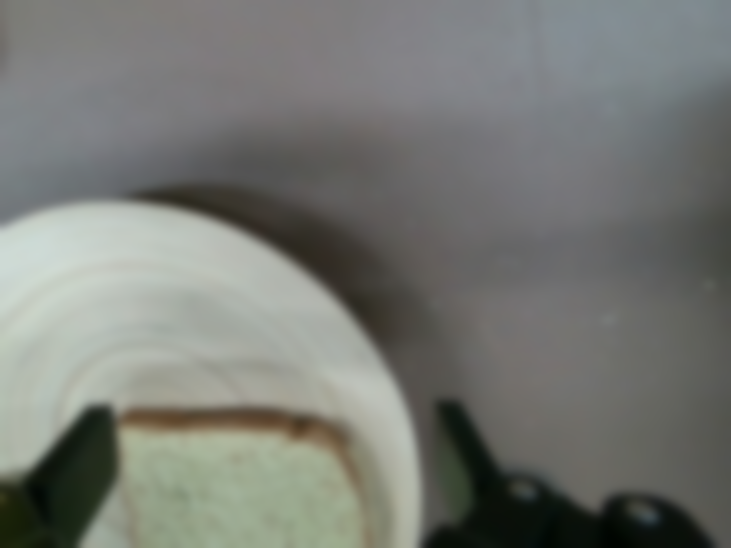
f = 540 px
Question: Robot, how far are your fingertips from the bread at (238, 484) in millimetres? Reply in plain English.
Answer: About 157 millimetres from the bread at (238, 484).

